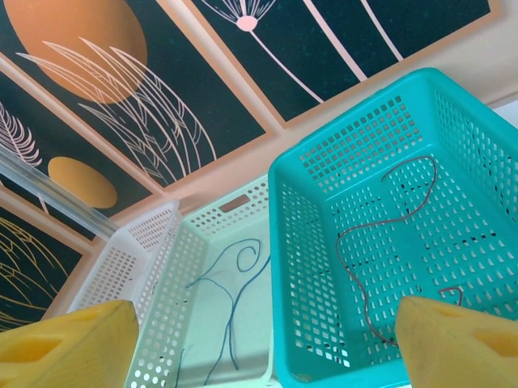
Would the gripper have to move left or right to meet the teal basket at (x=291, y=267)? right
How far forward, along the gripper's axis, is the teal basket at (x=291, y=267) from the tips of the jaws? ~0.224 m
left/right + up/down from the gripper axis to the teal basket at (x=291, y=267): right 0.035 m / down 0.162 m
